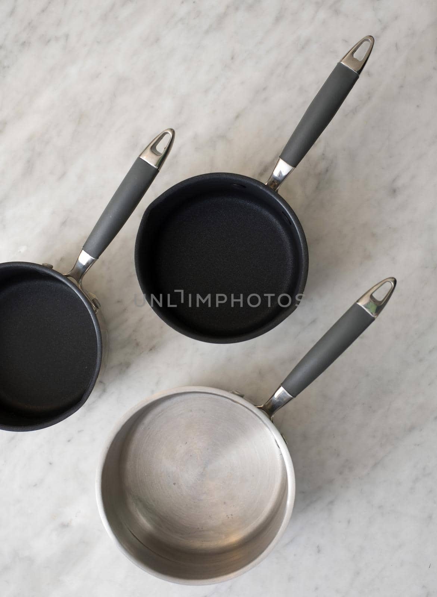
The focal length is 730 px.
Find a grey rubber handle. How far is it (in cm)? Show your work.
Position in the image: (319, 113)
Opposite edges: (287, 162), (349, 68)
Apparent span = sqrt((349 - 287)^2 + (162 - 68)^2) = 113 px
True span: about 9.9 cm
Distance = focal length * true span / apparent span = 730 * 9.9 / 113 = 64.0 cm
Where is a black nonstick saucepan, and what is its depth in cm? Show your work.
Position in the image: (235, 238)
Opposite edges: (173, 327), (371, 38)
Apparent span = sqrt((371 - 173)^2 + (327 - 38)^2) = 350 px
True span: about 34.8 cm
Distance = focal length * true span / apparent span = 730 * 34.8 / 350 = 72.6 cm
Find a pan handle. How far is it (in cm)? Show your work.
Position in the image: (123, 203)
Opposite edges: (74, 279), (172, 128)
Apparent span = sqrt((172 - 74)^2 + (279 - 128)^2) = 180 px
True span: about 15.9 cm
Distance = focal length * true span / apparent span = 730 * 15.9 / 180 = 64.5 cm
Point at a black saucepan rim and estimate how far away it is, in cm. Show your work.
Position in the image: (236, 181)
Opposite edges: (224, 172), (225, 343)
Apparent span = sqrt((225 - 224)^2 + (343 - 172)^2) = 171 px
True span: about 15.5 cm
Distance = focal length * true span / apparent span = 730 * 15.5 / 171 = 66.2 cm
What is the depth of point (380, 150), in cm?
72.5
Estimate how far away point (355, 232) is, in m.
0.72
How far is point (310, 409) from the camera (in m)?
0.73
